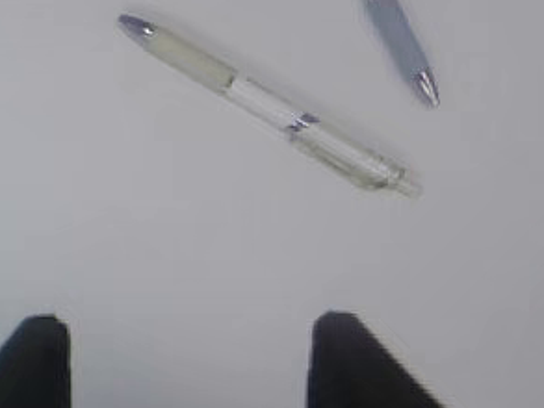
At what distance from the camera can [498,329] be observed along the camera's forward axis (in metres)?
0.41

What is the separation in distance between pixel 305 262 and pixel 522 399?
0.11 metres

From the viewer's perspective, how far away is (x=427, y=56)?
0.41m

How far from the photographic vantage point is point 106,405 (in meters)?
0.37

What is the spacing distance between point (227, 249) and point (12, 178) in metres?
0.09

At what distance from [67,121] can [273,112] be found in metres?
0.09

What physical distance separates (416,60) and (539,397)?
0.499 ft

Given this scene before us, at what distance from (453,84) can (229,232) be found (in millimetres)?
121

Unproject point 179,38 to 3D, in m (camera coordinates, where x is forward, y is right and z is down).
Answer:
(0.379, -0.039, -0.070)

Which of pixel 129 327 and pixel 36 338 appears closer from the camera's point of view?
pixel 36 338

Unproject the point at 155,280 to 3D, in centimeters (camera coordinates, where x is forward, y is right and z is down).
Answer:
(37.6, -4.8, 3.2)

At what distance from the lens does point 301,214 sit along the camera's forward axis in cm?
39.3

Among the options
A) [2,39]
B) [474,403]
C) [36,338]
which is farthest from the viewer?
[474,403]

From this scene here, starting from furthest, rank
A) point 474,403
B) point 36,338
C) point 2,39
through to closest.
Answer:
point 474,403 → point 2,39 → point 36,338

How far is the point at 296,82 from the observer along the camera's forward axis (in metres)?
0.40

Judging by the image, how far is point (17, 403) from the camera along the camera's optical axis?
93mm

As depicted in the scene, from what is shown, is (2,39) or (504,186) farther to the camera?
(504,186)

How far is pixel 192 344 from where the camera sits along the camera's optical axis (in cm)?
37.8

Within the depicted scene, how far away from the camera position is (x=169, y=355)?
0.38 m

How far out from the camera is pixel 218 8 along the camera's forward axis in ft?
1.28

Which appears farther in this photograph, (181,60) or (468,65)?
(468,65)

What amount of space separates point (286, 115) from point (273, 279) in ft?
0.23

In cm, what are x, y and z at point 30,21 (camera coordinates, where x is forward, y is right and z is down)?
(37.1, -10.1, -7.7)
